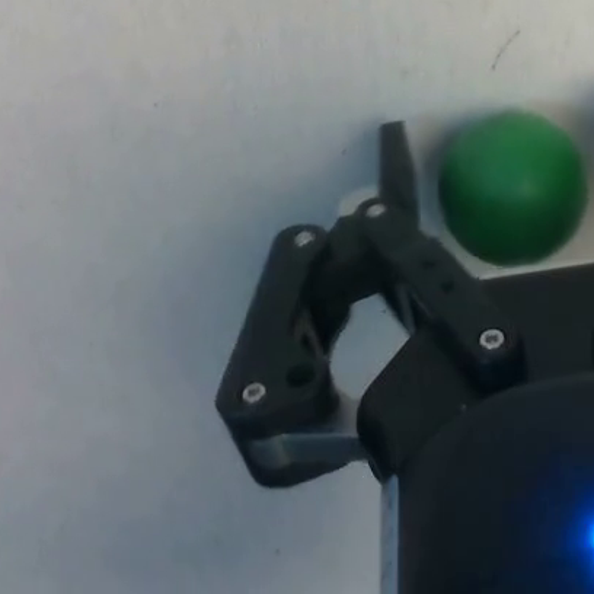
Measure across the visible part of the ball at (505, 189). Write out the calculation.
Actual size ~ 4.2 cm
Opposite edges: (439, 194), (587, 183)
Apparent size = sqrt((587 - 439)**2 + (194 - 183)**2) = 148 px
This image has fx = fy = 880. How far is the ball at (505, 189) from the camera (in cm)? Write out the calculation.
Distance = focal length * actual size / apparent size = 880 * 4.2 / 148 = 25.0 cm
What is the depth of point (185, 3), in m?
0.243
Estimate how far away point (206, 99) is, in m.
0.260
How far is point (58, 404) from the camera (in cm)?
33.1
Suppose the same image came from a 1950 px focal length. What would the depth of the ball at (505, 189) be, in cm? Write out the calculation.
Distance = focal length * actual size / apparent size = 1950 * 4.2 / 148 = 55.3 cm
